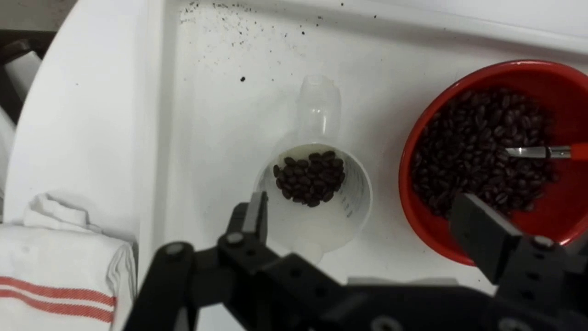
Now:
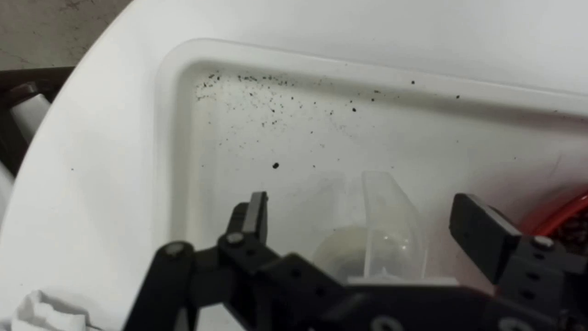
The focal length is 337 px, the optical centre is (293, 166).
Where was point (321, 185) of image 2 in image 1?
[279, 95]
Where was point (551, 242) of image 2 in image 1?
on the gripper
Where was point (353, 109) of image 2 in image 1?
[303, 32]
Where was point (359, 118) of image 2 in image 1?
[307, 40]
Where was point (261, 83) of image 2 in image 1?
[231, 10]
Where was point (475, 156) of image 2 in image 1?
[395, 71]
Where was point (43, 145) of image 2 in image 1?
[52, 62]
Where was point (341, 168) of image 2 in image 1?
[294, 81]
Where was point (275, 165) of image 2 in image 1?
[242, 79]
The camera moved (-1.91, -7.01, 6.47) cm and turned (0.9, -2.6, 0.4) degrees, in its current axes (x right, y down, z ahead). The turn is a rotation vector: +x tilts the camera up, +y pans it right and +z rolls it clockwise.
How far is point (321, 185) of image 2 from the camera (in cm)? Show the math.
Same point in image 1: (279, 95)
Lens distortion: small
Without the rotation = (279, 95) rotated by (-0.9, 2.6, -0.4) degrees = (294, 101)
Disparity in y = 101 - 185 = -84 px
Pixels from centre = 101 - 166 = -65 px
Depth = (focal length * move down - pixels from centre * move ahead) / disparity = (337 * (-7.01) - (-65) * 6.47) / (-84) = (-2362.37 - (-420.55)) / (-84) = -1941.82 / (-84) = 23.1 cm
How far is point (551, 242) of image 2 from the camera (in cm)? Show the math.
Same point in image 1: it moves with the camera, so can't triangulate
Depth by eye ≈ 11.6 cm
